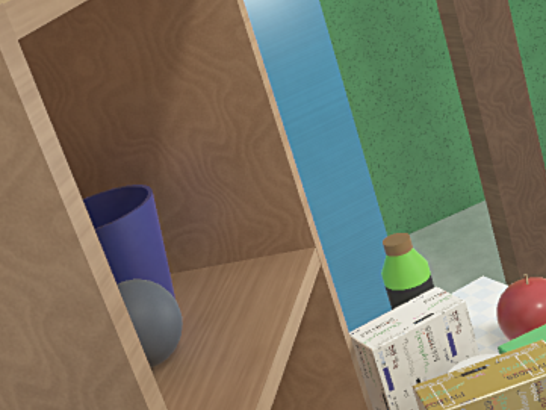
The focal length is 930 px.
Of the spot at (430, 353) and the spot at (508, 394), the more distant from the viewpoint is the spot at (430, 353).
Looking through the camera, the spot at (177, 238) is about 27.8 inches away.
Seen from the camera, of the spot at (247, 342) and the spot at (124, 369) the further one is the spot at (247, 342).
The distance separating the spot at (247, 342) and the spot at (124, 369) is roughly 7.9 inches.
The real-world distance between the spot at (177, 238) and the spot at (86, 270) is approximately 13.3 inches.
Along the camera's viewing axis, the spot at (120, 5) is 25.1 inches out.
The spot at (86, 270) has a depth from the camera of 14.5 inches.
